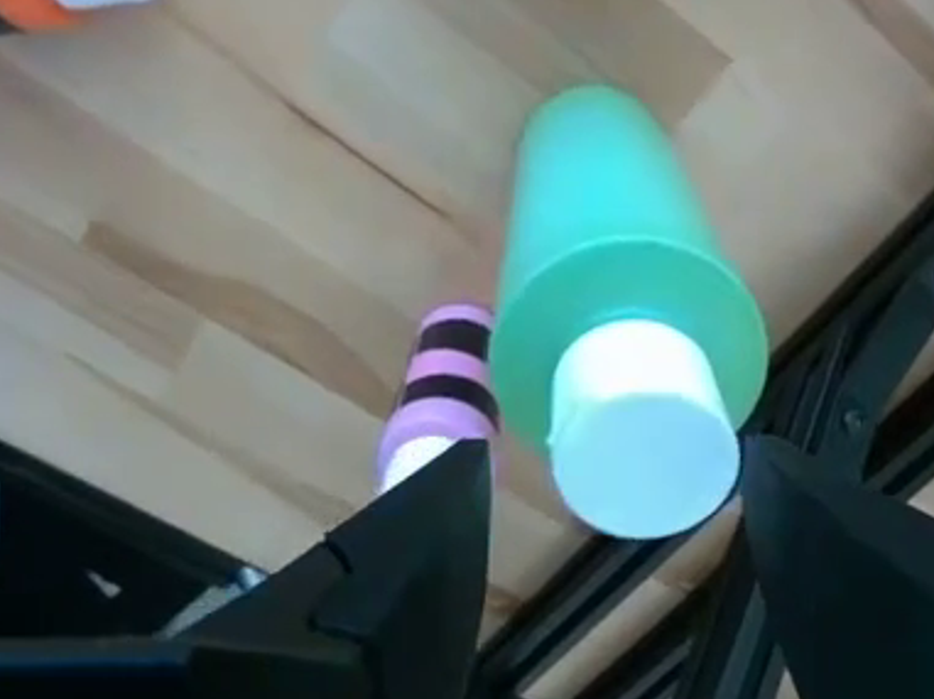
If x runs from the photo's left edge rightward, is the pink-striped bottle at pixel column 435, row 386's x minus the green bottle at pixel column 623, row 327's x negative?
Yes.
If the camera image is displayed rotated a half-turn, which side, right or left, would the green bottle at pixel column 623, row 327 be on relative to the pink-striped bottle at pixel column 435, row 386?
Left.
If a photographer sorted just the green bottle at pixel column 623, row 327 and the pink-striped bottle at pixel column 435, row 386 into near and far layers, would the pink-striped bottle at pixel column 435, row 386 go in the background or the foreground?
The background.
